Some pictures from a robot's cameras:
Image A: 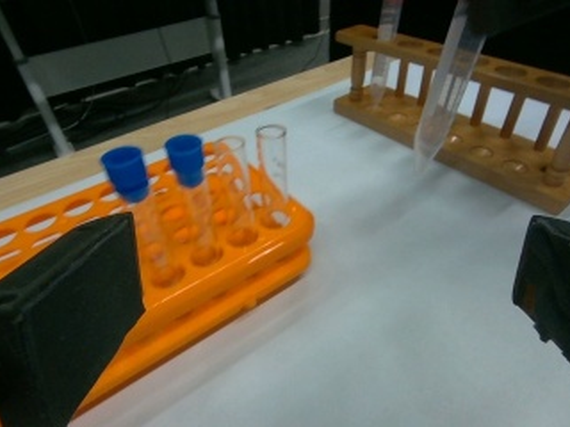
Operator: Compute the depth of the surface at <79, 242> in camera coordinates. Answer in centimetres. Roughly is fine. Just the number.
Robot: 7
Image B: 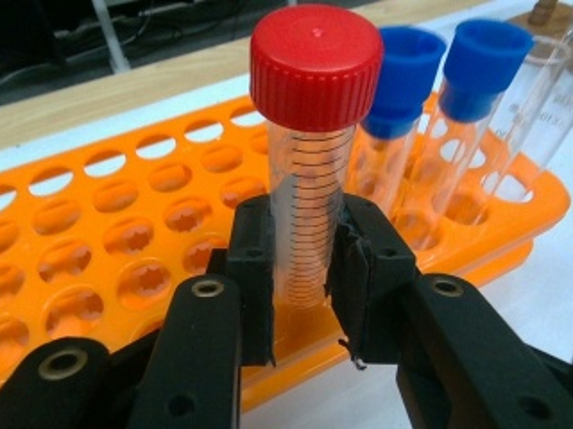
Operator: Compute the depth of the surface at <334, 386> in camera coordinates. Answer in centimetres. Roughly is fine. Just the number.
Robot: 15
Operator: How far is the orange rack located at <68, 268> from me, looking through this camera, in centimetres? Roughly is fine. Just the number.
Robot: 13
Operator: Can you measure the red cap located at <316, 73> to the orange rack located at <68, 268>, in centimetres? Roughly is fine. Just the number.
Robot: 12
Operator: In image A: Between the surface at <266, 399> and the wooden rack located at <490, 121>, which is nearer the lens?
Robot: surface at <266, 399>
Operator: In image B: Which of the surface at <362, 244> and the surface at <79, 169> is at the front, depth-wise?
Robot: surface at <362, 244>
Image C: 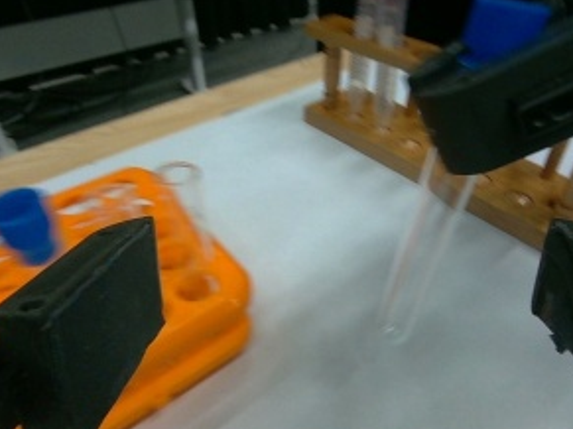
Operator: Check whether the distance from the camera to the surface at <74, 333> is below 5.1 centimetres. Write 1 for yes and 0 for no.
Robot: 0
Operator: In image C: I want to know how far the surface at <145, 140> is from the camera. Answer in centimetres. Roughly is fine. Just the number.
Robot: 41
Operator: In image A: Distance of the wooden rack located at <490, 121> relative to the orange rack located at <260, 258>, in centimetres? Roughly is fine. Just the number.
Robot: 31
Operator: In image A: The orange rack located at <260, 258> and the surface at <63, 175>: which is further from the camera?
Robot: surface at <63, 175>
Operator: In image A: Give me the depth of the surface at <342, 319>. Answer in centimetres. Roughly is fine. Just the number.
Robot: 23
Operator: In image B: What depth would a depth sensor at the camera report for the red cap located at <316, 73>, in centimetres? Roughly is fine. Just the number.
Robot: 5
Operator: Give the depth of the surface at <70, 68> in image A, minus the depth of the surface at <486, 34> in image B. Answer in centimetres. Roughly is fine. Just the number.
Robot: 137
